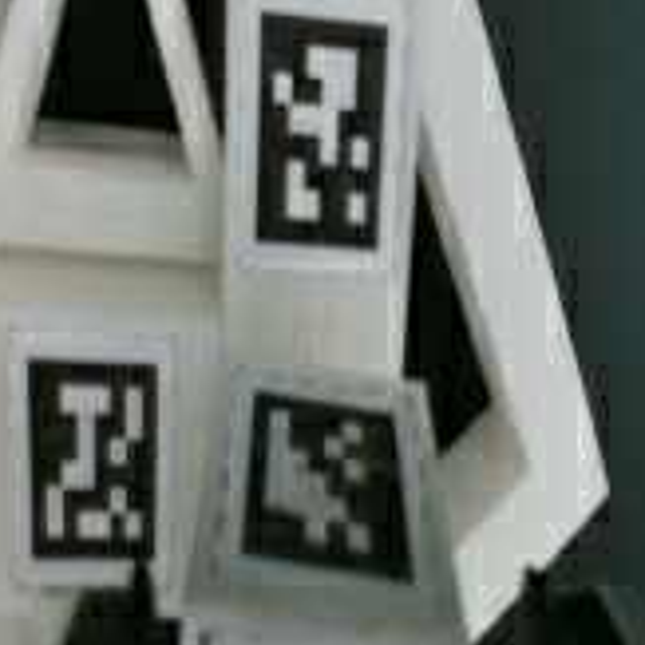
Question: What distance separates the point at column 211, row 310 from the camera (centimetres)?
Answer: 10.0 centimetres

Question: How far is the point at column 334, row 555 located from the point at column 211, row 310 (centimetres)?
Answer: 3.7 centimetres

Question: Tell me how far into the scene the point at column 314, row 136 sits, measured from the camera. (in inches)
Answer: 3.8 inches

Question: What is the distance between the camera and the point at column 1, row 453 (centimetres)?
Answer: 9.7 centimetres

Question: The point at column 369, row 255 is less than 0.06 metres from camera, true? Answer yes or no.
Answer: no

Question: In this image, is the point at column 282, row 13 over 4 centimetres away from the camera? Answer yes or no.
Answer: yes

